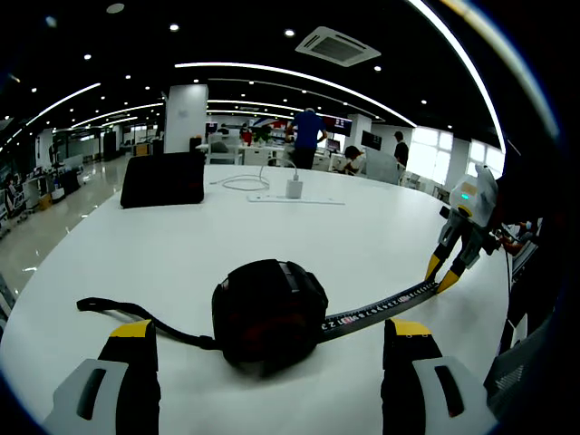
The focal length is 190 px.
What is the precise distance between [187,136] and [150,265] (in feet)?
18.038

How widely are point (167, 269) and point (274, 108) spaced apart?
6.257 meters

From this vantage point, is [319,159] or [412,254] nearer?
[412,254]

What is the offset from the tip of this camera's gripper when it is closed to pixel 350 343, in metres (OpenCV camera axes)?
(0.068, 0.056, 0.042)

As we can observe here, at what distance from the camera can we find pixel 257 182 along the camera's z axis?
67.4 cm

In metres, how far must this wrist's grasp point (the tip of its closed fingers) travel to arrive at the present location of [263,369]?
0.063

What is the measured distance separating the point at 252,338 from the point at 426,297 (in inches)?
10.39

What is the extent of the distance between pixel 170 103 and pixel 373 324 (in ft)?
19.544

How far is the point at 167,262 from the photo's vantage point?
0.234m

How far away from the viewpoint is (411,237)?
40.9 cm

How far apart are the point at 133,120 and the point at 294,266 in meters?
7.024

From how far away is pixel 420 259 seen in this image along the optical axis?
316 mm

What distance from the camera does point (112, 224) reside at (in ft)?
0.973

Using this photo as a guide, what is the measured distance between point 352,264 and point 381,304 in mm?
93

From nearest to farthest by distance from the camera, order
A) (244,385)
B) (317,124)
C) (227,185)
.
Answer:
1. (244,385)
2. (227,185)
3. (317,124)

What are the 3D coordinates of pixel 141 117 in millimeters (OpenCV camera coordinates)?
(-4304, -3531, 4142)

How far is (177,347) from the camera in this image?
0.435 feet

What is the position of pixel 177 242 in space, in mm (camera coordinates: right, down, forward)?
(-164, 21, 281)

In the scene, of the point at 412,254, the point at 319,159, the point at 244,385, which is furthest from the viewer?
the point at 319,159

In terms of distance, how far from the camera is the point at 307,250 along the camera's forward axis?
0.307 meters

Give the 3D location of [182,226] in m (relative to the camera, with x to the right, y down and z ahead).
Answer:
(-0.180, -0.006, 0.331)

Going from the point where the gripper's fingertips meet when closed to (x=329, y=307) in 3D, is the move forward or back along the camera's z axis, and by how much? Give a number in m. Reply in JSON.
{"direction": "forward", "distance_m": 0.086}

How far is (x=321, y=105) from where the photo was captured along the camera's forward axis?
17.760 ft

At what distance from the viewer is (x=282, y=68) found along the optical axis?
112.53 inches

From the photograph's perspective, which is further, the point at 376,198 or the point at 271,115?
the point at 271,115

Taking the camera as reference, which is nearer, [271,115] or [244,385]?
[244,385]

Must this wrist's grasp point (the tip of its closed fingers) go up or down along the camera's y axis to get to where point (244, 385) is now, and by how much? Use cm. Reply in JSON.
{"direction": "down", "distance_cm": 6.6}
